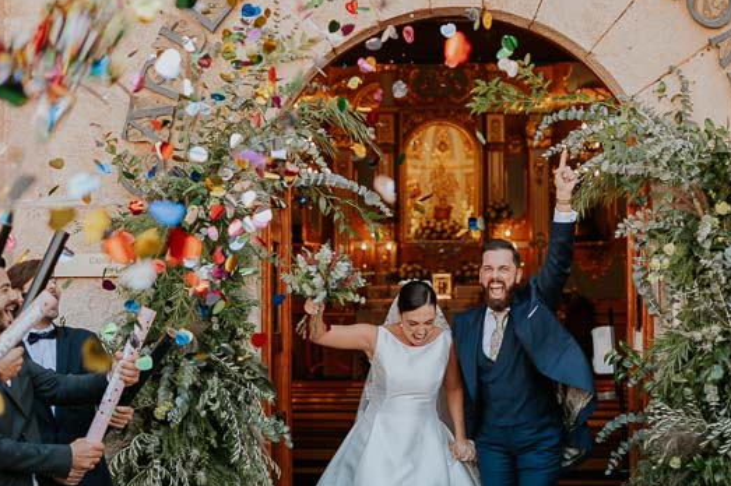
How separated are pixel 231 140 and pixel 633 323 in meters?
3.12

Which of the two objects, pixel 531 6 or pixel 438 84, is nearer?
pixel 531 6

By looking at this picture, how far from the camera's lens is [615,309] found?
1589cm

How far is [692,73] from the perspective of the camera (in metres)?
6.91

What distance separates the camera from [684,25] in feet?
22.7

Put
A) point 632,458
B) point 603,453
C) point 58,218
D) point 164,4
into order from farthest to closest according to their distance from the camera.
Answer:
point 603,453 > point 632,458 > point 164,4 > point 58,218

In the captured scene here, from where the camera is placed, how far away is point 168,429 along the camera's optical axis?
607 cm

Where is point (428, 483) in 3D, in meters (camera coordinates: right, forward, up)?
(0.33, 6.57, -1.27)

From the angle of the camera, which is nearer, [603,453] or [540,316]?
[540,316]

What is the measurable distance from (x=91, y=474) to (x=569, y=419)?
8.17 ft

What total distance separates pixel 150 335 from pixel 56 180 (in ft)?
4.83

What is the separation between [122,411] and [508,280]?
7.26ft

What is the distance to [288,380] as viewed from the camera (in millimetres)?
7804

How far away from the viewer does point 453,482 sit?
671cm

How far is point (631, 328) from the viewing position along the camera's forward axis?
25.8ft

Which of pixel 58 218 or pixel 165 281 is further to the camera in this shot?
pixel 165 281

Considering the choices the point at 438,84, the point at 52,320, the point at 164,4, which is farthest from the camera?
the point at 438,84

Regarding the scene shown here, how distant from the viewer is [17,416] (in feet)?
16.4

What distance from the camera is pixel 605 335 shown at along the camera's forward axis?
6.85 metres

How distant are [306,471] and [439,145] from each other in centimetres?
700

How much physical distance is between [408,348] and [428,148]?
10329 mm

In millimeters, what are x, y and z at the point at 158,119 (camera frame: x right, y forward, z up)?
(-1084, 6740, 647)

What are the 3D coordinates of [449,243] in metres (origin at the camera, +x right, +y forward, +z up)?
(1.12, 16.63, -0.01)
